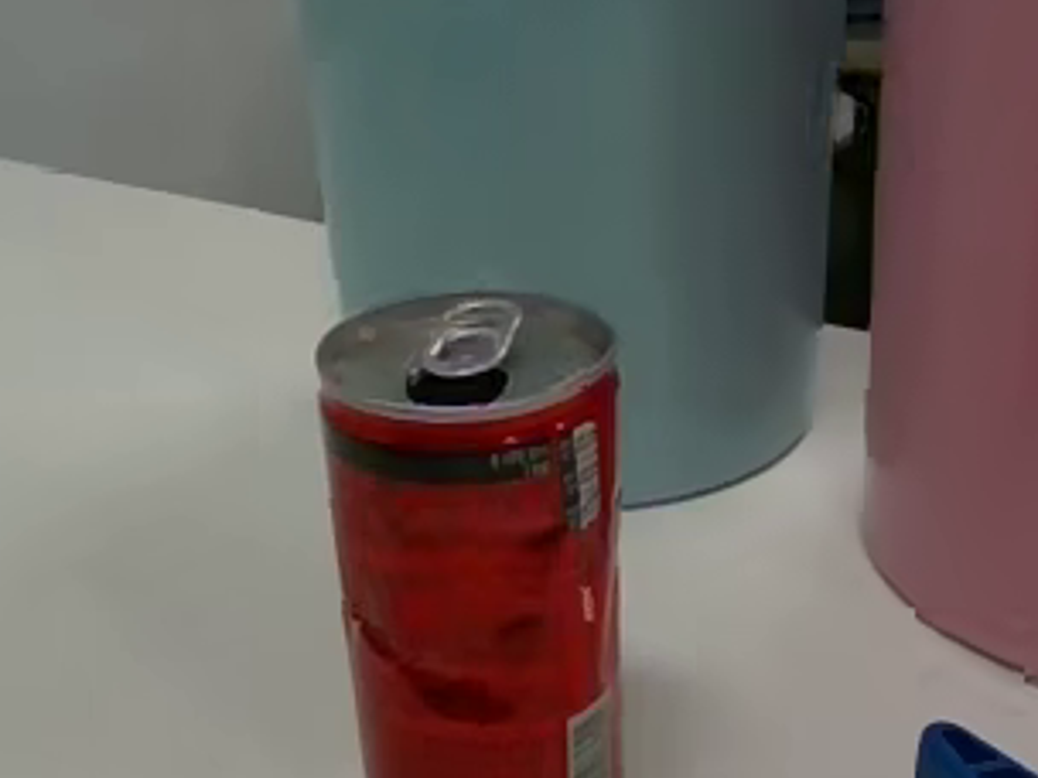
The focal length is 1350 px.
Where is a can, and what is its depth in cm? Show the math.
Position in the image: (469, 581)
Opposite edges: (343, 588), (616, 588)
Size in the image = 616 - 343 = 273 px
Real size: about 4.8 cm
Distance from the camera = focal length * real size / size in the image = 1350 * 4.8 / 273 = 23.7 cm
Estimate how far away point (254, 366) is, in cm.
49.1
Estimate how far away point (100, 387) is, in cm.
48.5
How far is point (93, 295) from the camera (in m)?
0.573
